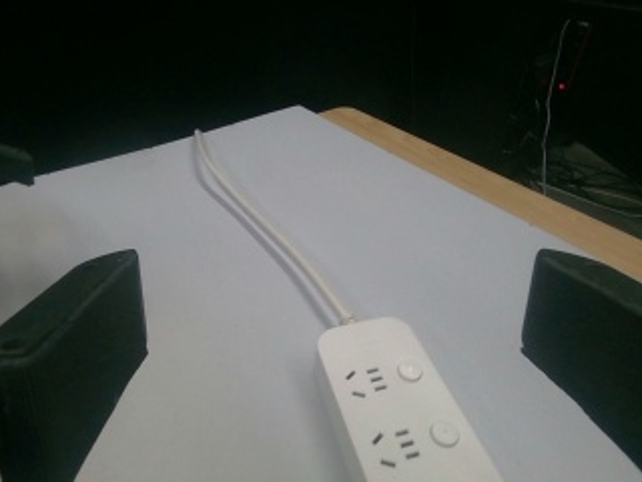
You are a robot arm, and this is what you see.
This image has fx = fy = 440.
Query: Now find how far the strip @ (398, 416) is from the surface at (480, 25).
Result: They're about 1.709 meters apart.
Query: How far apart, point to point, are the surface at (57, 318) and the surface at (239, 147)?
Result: The distance is about 0.520 meters.
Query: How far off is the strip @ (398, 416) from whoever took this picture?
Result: Roughly 0.248 meters from the viewpoint.
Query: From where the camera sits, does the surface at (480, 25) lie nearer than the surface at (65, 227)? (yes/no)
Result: no
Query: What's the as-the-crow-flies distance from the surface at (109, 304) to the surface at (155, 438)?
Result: Roughly 0.223 meters.
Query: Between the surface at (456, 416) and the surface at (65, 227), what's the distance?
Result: Around 0.381 meters.
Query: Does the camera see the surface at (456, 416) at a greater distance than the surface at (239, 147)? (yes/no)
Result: no
